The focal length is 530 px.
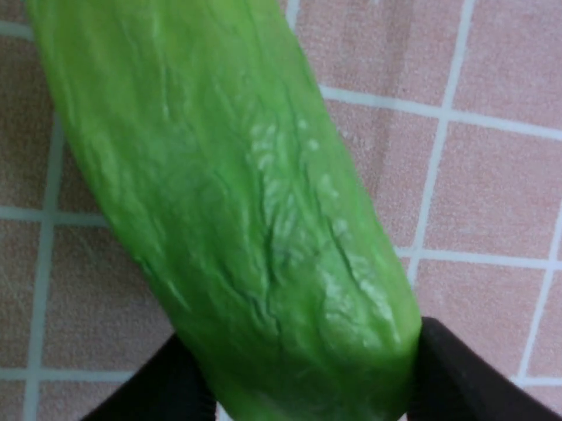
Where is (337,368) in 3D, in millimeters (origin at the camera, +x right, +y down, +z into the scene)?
(10, 29, 97)

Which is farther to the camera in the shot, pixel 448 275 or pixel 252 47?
pixel 448 275

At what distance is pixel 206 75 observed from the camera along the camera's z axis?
0.085m

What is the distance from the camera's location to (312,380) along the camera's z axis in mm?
99

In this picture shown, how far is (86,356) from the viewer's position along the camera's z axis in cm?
16.4

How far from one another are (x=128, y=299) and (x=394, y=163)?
0.096 metres

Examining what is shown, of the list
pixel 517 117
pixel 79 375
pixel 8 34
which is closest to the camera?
pixel 8 34

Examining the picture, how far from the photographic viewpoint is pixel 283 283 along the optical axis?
0.091 metres

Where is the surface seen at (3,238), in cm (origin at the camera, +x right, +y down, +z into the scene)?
(-7.8, 0.8, 15.2)

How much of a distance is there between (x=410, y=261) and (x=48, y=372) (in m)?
0.122

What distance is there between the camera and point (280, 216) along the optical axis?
0.293ft

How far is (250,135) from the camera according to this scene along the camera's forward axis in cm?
8.7

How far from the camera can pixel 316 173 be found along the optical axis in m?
0.092

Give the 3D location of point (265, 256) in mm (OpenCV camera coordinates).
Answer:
(-3, 8, 90)

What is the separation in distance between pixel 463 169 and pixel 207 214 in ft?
0.411

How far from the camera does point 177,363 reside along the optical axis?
0.094 m

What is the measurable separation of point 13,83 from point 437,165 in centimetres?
13.2

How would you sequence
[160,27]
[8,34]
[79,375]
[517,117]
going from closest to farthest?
[160,27] → [8,34] → [79,375] → [517,117]

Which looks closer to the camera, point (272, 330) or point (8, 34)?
point (272, 330)

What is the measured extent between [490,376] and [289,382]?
3.6 centimetres

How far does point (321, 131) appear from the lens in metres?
0.094

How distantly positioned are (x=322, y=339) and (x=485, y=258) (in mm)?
122

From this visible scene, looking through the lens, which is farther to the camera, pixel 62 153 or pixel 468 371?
pixel 62 153
